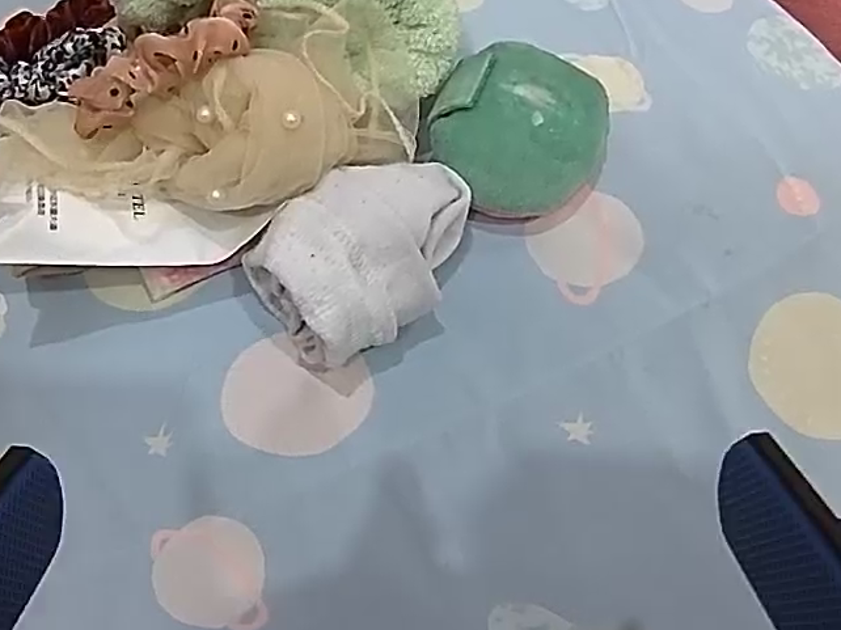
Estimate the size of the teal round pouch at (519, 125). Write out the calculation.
Physical size ~ 6.2 cm
Edges: (463, 60), (577, 192)
Size in the image = sqrt((577 - 463)**2 + (192 - 60)**2) = 174 px
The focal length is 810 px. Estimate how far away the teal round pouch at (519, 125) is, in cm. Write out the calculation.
Distance = focal length * physical size / size in the image = 810 * 6.2 / 174 = 28.9 cm
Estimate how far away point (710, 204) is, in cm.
28.2
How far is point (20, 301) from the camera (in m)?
0.281
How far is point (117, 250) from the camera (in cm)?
24.9
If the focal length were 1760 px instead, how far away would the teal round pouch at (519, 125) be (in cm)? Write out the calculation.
Distance = focal length * physical size / size in the image = 1760 * 6.2 / 174 = 62.7 cm
